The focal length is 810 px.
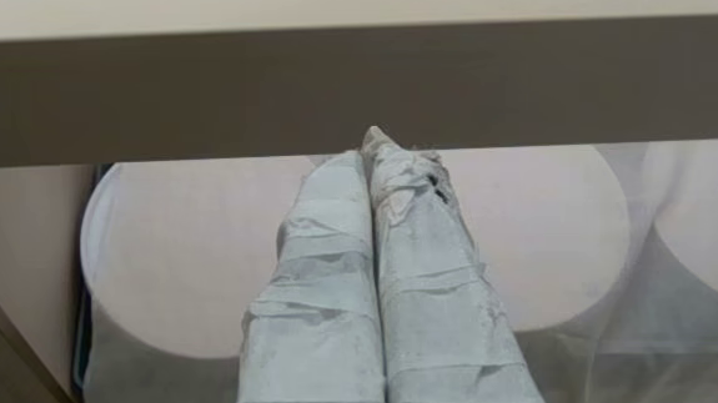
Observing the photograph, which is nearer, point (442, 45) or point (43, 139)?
point (442, 45)

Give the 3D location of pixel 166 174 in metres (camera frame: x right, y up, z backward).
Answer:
(-0.179, 0.025, -0.736)

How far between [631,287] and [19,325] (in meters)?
0.502

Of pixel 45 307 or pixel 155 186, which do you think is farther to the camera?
pixel 155 186

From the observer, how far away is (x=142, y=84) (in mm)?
338

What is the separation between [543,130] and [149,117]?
19.0 cm

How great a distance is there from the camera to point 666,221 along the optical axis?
73.9 cm

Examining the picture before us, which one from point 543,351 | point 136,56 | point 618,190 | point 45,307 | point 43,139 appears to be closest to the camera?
point 136,56

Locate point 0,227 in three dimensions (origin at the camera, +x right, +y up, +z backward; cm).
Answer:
(-24.2, -1.8, -52.6)

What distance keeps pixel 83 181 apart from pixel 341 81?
0.463m

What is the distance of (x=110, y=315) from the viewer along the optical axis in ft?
2.188

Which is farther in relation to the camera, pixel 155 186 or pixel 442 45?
pixel 155 186

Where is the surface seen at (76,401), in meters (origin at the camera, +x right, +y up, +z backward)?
(-0.243, -0.172, -0.673)

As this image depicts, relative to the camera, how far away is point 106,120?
1.185ft

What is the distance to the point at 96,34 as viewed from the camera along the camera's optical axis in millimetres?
301

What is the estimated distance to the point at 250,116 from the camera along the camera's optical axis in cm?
36.8

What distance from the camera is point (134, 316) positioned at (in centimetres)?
66.8

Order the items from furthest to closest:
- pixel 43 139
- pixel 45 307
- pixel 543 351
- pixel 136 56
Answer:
pixel 543 351, pixel 45 307, pixel 43 139, pixel 136 56

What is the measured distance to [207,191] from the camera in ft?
2.400

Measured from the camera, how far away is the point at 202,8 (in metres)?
0.310

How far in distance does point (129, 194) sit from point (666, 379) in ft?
1.664

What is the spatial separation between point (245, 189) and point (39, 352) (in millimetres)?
237

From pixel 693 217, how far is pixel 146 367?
500 mm
